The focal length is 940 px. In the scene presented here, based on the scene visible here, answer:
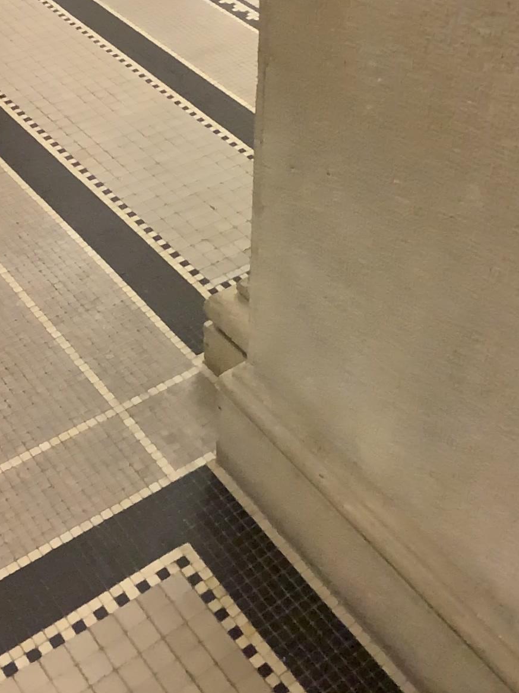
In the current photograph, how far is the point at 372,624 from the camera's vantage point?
59.7 inches

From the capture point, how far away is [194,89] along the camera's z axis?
2.82 metres

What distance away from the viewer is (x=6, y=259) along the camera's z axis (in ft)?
7.24

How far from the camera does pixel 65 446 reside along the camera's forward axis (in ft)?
5.95

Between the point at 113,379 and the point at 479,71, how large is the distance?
47.2 inches

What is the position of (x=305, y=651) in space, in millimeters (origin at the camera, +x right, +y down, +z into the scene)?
(72, 476, 1527)

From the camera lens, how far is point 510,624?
1.26 meters

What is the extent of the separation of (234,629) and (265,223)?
0.66 m

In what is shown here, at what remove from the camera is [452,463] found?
1238mm

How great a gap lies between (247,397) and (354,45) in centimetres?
72

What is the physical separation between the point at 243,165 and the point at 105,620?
1396mm

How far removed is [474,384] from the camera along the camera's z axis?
1132 mm

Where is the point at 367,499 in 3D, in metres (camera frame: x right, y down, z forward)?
(0.16, 0.23, 1.43)

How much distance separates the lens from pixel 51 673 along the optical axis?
149 centimetres

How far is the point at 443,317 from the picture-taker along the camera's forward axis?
1125 millimetres

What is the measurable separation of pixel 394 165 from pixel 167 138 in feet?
5.38

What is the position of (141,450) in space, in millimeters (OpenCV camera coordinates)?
(-227, 198, 1814)
